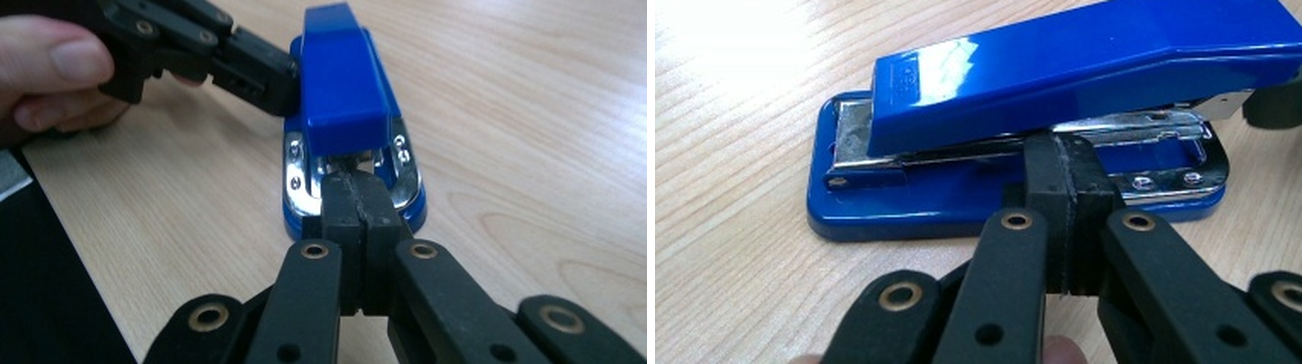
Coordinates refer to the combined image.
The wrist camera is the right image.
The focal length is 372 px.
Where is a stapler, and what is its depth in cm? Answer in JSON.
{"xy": [1056, 108], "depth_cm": 8.6}
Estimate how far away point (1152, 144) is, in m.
0.125
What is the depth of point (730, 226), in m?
0.104
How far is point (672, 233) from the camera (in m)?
0.100
